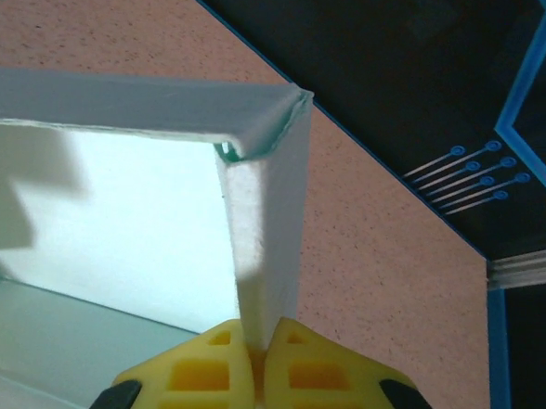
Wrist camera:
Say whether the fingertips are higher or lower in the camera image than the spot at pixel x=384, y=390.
higher
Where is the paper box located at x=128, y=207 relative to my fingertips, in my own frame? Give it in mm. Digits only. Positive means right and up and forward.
(-48, +12, +52)
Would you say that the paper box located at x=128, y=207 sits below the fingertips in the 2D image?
no
